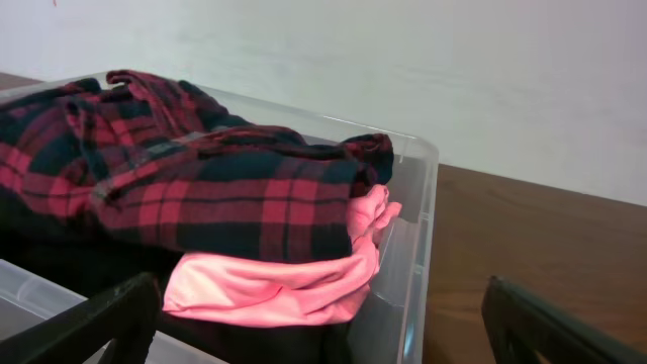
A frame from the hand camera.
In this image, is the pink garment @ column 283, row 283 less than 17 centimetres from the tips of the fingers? yes
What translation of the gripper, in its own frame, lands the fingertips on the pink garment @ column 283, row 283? left: 2.1 centimetres, down: 5.5 centimetres and forward: 6.9 centimetres
